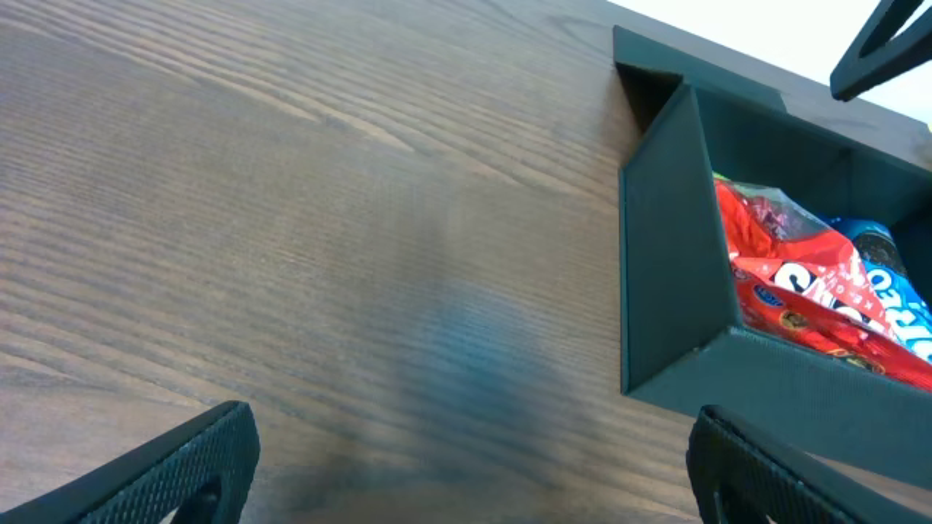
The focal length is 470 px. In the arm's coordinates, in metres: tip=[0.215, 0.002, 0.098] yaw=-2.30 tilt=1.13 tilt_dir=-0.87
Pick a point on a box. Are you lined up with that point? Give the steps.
Box: at (701, 361)
Where the gripper would land if lowered straight down: (385, 518)
Offset right in the picture ~ 0.120 m
Offset up in the picture ~ 0.058 m
Picture right, in the arm's axes = (cos(yaw), sin(yaw)) = (cos(-2.30), sin(-2.30)) = (-0.666, -0.746)
Picture up, in the arm's axes = (-sin(yaw), cos(yaw)) = (0.746, -0.666)
Move = offset right * picture right + offset up * picture up = 0.120 * (-0.666, -0.746) + 0.058 * (0.746, -0.666) = (-0.037, -0.128) m
New position = tip + move = (0.215, 0.002) + (-0.037, -0.128) = (0.178, -0.126) m
Length of the move = sqrt((-0.037)**2 + (-0.128)**2) = 0.133 m
Lined up (within 0.02 m)? 0.133 >= 0.02, so no
